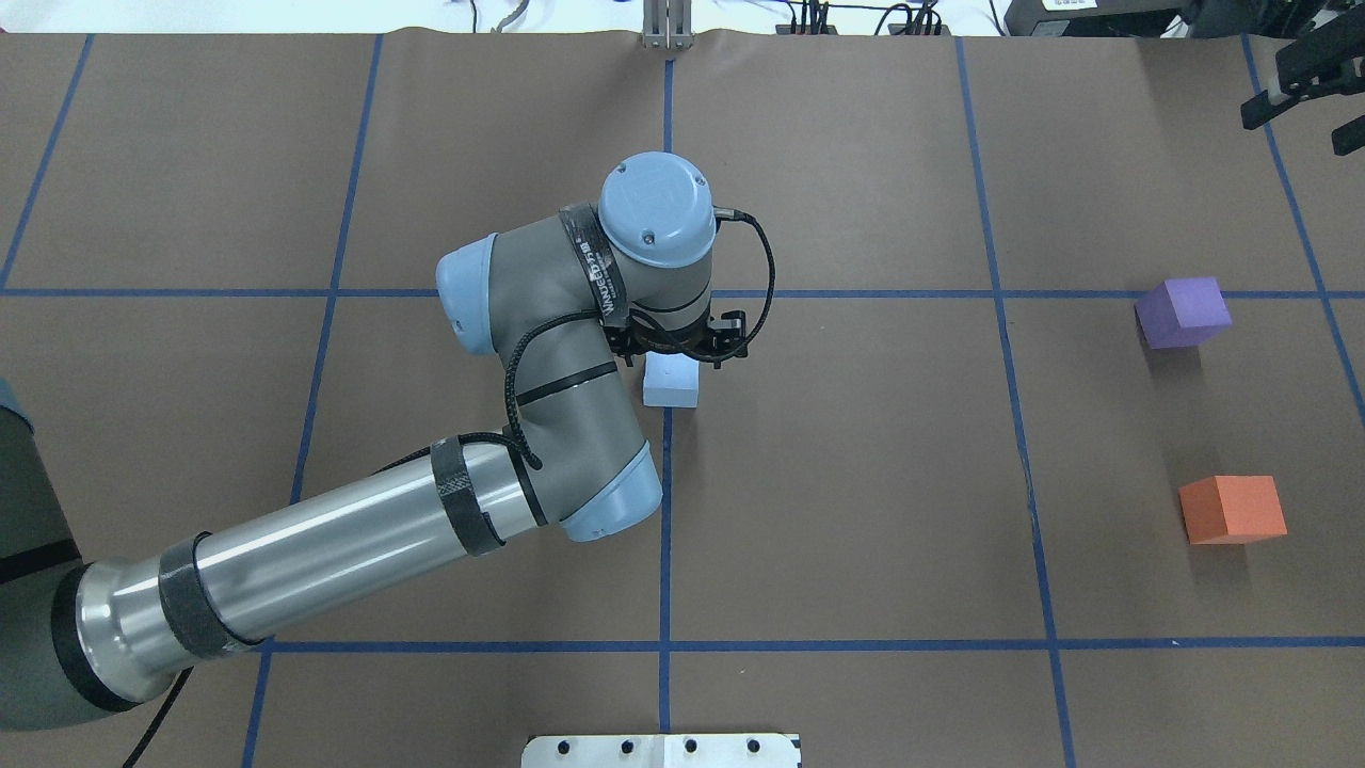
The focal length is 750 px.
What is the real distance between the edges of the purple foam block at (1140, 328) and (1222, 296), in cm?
8.5
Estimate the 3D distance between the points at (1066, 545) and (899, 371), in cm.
25.5
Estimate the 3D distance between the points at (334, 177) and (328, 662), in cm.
58.6
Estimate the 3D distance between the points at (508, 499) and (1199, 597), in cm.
73.7
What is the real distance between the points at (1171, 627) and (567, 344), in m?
0.702
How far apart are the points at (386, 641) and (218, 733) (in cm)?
17.1
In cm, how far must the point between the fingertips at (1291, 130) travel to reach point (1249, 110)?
5.6
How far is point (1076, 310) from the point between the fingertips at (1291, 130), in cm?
34.3
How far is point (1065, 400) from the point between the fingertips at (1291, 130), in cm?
35.7
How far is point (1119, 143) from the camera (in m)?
0.985
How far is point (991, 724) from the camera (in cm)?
73.7
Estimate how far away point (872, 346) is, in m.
0.880
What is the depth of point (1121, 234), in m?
0.933
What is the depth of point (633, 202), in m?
0.481
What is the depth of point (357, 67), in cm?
101.7
